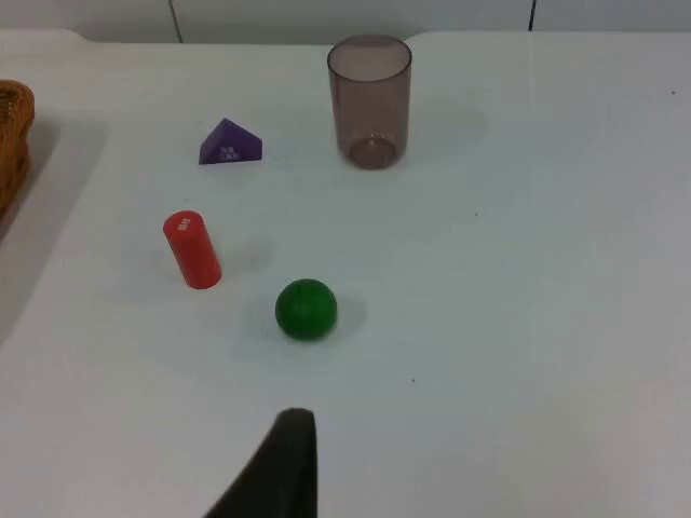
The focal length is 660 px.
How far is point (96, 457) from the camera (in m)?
0.418
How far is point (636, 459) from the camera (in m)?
0.394
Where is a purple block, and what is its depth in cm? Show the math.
Pixel: (229, 142)
Opposite edges: (204, 142), (259, 138)
Size in the image = sqrt((259 - 204)^2 + (142 - 138)^2) = 55 px
Actual size: about 5.2 cm
Depth = focal length * actual size / size in the image = 660 * 5.2 / 55 = 62.4 cm
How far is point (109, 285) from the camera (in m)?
0.517
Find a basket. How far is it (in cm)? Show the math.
Pixel: (19, 113)
Opposite edges: (17, 82), (17, 192)
Size in the image = 192 - 82 = 110 px
Actual size: about 9.9 cm
Depth = focal length * actual size / size in the image = 660 * 9.9 / 110 = 59.4 cm
